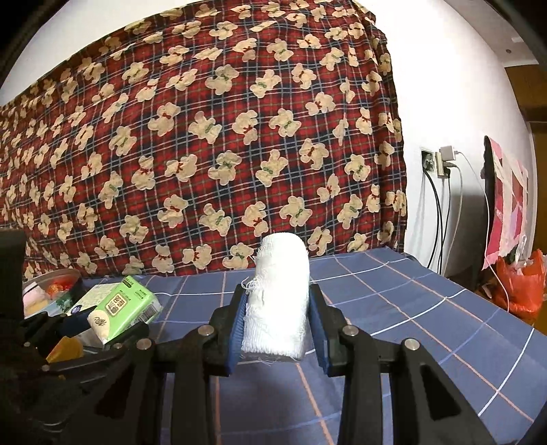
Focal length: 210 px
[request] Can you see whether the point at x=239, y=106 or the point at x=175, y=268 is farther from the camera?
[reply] the point at x=175, y=268
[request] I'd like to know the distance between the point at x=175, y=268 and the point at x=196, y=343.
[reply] 0.457 m
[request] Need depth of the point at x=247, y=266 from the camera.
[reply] 0.506 m
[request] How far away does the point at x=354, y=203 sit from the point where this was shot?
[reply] 0.513 m
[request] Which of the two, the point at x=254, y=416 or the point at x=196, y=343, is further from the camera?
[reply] the point at x=254, y=416
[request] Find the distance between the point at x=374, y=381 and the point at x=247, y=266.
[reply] 0.469 m
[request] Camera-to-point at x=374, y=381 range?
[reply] 0.049 m
